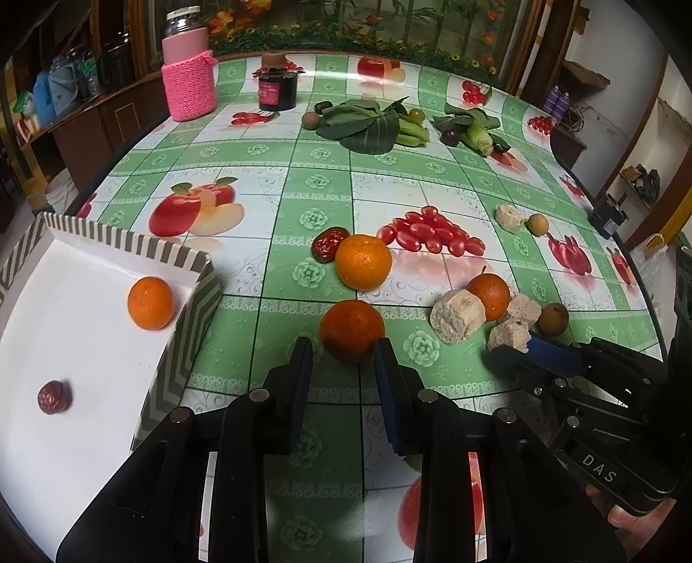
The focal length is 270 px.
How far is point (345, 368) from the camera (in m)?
0.139
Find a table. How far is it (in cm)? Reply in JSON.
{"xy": [320, 182], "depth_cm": 22.6}
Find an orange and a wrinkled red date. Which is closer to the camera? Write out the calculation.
Orange: pixel (351, 330), depth ≈ 12.5 cm
Wrinkled red date: pixel (329, 244), depth ≈ 16.8 cm
Comparison: 12.5 < 16.8
Answer: orange
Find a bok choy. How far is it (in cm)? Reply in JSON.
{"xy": [478, 137], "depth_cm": 30.2}
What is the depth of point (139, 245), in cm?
12.9
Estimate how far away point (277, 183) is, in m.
0.218
